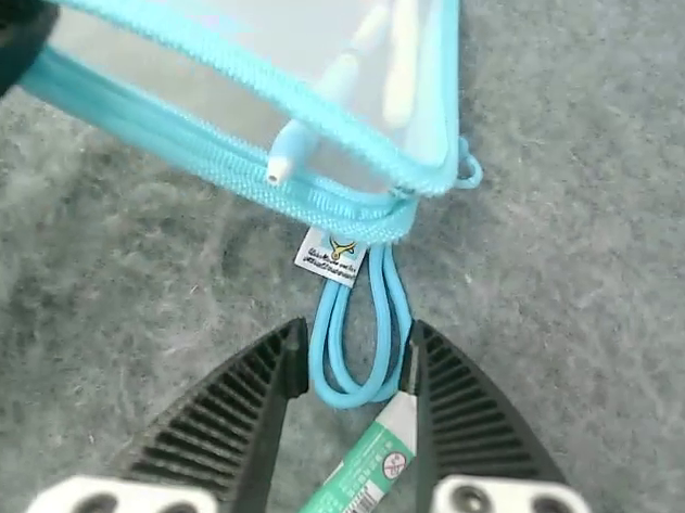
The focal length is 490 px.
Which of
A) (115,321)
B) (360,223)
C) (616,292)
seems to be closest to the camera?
(360,223)

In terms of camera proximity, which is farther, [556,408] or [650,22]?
[650,22]

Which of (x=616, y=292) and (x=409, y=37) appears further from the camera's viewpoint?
(x=616, y=292)

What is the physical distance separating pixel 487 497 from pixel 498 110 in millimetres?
215

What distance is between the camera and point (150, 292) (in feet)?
0.647

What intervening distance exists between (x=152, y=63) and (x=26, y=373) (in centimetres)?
14.2

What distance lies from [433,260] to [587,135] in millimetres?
112

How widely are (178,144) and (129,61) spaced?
120mm

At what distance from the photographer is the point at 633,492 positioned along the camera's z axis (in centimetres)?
19.8

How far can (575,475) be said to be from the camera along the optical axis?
0.198 metres

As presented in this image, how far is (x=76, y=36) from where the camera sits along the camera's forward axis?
8.90 inches

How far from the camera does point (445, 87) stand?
181 millimetres

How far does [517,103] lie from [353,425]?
179mm

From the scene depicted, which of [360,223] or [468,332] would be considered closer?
[360,223]

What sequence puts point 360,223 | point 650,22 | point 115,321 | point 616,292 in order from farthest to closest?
1. point 650,22
2. point 616,292
3. point 115,321
4. point 360,223

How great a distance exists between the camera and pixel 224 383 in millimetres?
101

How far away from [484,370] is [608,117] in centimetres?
15.3

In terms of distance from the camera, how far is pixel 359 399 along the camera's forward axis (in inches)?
7.36

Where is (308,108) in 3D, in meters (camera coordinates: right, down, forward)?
(-0.008, -0.036, 0.120)

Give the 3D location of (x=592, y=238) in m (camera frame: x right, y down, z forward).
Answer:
(0.120, -0.009, 0.234)

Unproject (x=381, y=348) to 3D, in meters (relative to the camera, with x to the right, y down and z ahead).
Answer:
(0.016, 0.038, 0.198)

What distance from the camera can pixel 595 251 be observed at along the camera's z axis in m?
0.232

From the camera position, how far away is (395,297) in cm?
20.9
